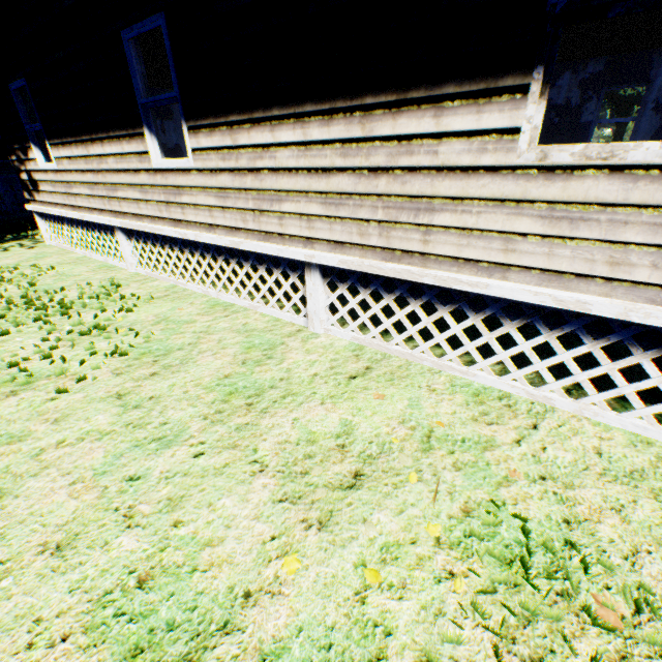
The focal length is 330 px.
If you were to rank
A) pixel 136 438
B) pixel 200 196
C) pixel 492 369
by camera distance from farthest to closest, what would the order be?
pixel 200 196 → pixel 492 369 → pixel 136 438

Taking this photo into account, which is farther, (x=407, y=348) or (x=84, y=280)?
(x=84, y=280)

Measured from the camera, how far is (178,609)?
5.56ft

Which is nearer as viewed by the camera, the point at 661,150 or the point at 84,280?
the point at 661,150

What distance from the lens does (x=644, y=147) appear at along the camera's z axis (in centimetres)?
204

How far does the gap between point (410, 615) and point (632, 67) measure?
41.8 feet

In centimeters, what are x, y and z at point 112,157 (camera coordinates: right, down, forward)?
(-375, -297, 568)

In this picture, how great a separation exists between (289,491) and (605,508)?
206 cm

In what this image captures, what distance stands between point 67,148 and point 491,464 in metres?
8.86

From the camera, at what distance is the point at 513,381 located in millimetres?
3178

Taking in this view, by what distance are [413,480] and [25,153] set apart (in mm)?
11057

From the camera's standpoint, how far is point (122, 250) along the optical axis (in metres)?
6.85

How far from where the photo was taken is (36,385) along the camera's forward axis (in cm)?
346

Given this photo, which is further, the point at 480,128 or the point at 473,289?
the point at 473,289

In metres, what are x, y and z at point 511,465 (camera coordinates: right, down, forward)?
(1.32, 0.99, 2.43)

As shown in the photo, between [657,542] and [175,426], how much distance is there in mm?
3412

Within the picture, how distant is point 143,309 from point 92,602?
13.9 ft

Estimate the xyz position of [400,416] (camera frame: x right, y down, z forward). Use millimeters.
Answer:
(616, 753, 2922)

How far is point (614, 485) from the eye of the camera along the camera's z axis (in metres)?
2.27

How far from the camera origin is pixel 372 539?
1.99 m

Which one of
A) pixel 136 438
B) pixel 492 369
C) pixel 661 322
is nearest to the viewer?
pixel 661 322

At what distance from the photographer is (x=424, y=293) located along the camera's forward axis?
131 inches

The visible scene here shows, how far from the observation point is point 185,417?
117 inches
